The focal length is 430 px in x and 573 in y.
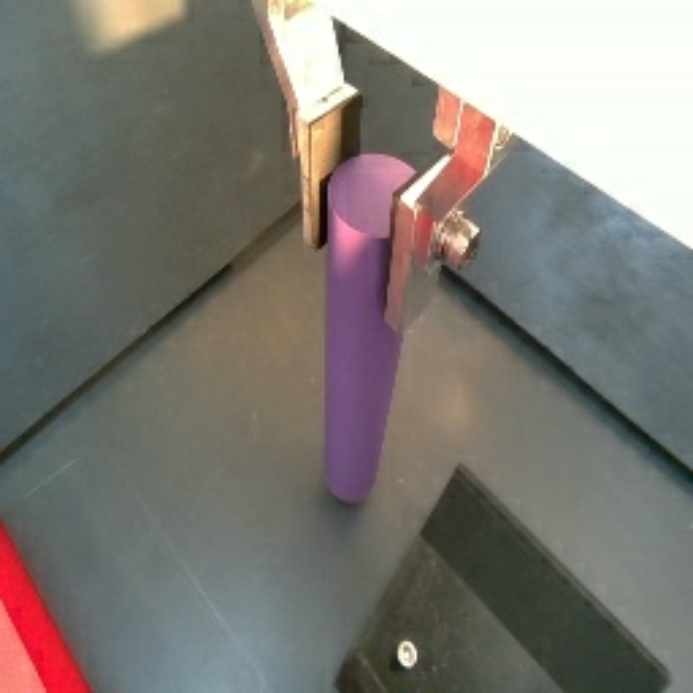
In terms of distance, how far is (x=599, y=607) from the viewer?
8.23 inches

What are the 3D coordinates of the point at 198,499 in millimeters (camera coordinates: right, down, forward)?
(-84, 68, 256)

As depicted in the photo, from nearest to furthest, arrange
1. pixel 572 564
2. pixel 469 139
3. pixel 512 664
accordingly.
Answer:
1. pixel 469 139
2. pixel 512 664
3. pixel 572 564

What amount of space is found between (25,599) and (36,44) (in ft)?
0.773

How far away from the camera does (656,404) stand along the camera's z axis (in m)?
0.284

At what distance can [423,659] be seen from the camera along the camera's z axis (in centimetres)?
22.0

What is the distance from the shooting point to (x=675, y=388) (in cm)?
27.9

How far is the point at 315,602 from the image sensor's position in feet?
0.772

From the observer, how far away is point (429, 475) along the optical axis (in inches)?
10.79

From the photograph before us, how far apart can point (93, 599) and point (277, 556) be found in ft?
0.328

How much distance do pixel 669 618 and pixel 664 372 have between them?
0.115 metres

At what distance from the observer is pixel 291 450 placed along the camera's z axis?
0.901 ft

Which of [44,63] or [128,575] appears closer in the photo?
[128,575]

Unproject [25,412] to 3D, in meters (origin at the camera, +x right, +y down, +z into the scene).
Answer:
(-0.192, 0.029, 0.258)

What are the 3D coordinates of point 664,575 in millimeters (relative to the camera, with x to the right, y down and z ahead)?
(198, 103, 255)

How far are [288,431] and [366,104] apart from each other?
23.0 cm

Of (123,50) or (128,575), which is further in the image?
(123,50)

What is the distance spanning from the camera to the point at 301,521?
0.255 metres

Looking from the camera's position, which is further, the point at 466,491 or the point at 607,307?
the point at 607,307

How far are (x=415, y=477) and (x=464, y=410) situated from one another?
55 millimetres

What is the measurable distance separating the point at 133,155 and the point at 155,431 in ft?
0.464

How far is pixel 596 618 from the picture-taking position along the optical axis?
209 millimetres

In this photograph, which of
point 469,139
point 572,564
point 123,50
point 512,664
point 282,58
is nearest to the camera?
point 469,139
